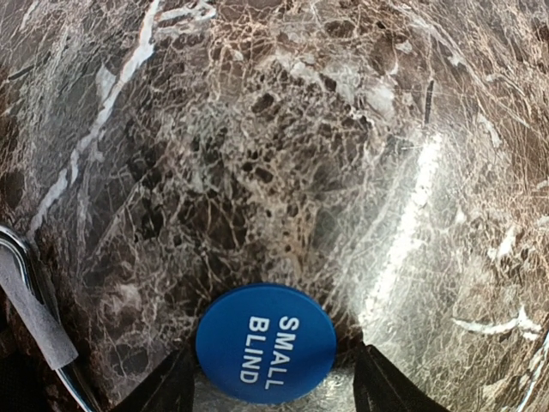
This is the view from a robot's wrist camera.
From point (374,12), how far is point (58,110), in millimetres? 123 millimetres.
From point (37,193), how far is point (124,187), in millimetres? 41 millimetres.
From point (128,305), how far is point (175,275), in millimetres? 23 millimetres.
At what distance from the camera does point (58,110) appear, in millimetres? 88 millimetres.
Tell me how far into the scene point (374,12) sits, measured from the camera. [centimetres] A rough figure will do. 9 centimetres.
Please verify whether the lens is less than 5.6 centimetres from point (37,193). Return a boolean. False
